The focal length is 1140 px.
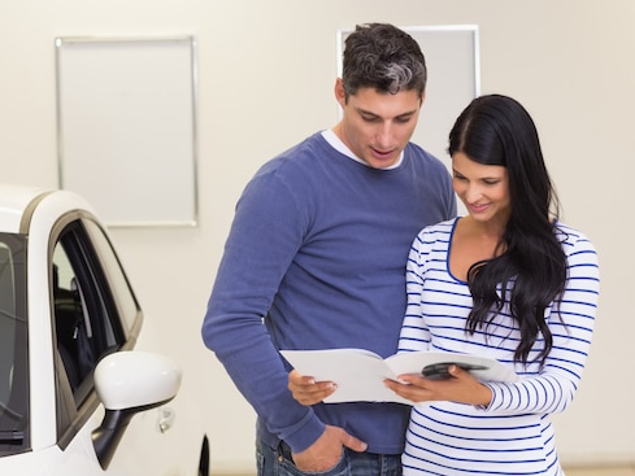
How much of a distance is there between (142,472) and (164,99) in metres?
3.15

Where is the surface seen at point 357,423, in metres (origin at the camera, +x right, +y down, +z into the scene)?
(0.08, 0.37, 2.27)

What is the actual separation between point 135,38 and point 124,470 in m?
3.34

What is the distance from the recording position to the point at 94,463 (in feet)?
6.61

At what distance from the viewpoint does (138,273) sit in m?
5.33

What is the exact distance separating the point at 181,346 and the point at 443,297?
11.0 ft

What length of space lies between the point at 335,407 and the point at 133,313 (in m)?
1.01

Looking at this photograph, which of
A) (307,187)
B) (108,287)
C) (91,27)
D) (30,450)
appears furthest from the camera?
(91,27)

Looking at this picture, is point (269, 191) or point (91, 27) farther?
point (91, 27)

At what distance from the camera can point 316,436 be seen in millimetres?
2174

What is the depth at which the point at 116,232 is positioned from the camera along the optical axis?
17.3 ft

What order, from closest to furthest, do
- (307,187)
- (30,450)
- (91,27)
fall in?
(30,450) → (307,187) → (91,27)

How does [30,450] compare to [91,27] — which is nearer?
[30,450]

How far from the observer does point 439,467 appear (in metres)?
2.13

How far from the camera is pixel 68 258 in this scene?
267cm

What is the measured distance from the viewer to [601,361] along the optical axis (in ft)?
17.7

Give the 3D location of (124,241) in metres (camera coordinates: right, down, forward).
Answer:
(-0.90, 0.02, 5.29)

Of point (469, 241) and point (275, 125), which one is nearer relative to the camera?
point (469, 241)

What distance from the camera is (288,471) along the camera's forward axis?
7.48ft

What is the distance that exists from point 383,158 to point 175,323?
3255 millimetres

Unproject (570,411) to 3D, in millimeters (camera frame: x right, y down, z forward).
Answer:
(1199, 824, 5422)

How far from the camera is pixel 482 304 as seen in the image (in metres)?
2.07

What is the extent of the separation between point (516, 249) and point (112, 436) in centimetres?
83
